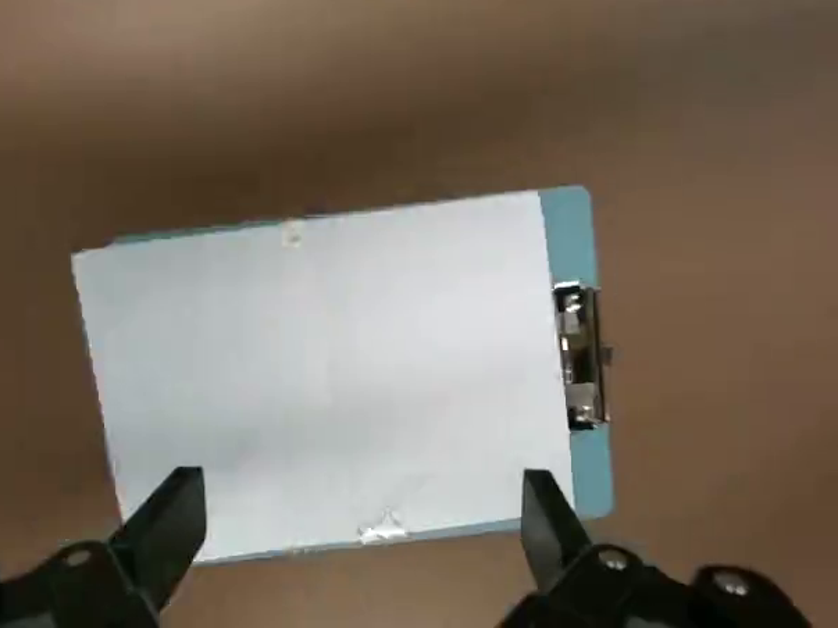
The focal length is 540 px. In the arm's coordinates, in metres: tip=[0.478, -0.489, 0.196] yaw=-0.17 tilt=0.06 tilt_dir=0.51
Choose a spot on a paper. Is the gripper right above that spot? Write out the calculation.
Paper: at (355, 370)
Where the gripper would land: (373, 354)
Gap right in the picture ≈ -0.012 m
Gap up in the picture ≈ -0.010 m
Picture right, in the arm's axes = (cos(yaw), sin(yaw)) = (cos(-0.17), sin(-0.17)) = (0.986, -0.169)
Picture up, in the arm's axes = (-sin(yaw), cos(yaw)) = (0.169, 0.986)
Move = gap right * picture right + gap up * picture up = -0.012 * (0.986, -0.169) + (-0.010) * (0.169, 0.986) = (-0.014, -0.008) m
Target = tip + move = (0.478, -0.489) + (-0.014, -0.008) = (0.464, -0.497) m
Length of the move = sqrt((-0.014)^2 + (-0.008)^2) = 0.016 m
Lined up (within 0.02 m)? 0.016 < 0.02, so yes
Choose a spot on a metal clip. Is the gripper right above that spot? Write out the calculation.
Metal clip: at (582, 353)
Where the gripper would land: (373, 354)
Gap right in the picture ≈ 0.135 m
Gap up in the picture ≈ 0.000 m
Picture right, in the arm's axes = (cos(yaw), sin(yaw)) = (cos(-0.17), sin(-0.17)) = (0.986, -0.169)
Picture up, in the arm's axes = (-sin(yaw), cos(yaw)) = (0.169, 0.986)
Move = gap right * picture right + gap up * picture up = 0.135 * (0.986, -0.169) + 0.000 * (0.169, 0.986) = (0.133, -0.023) m
Target = tip + move = (0.478, -0.489) + (0.133, -0.023) = (0.611, -0.512) m
Length of the move = sqrt(0.133^2 + (-0.023)^2) = 0.135 m
Lined up (within 0.02 m)? 0.135 >= 0.02, so no
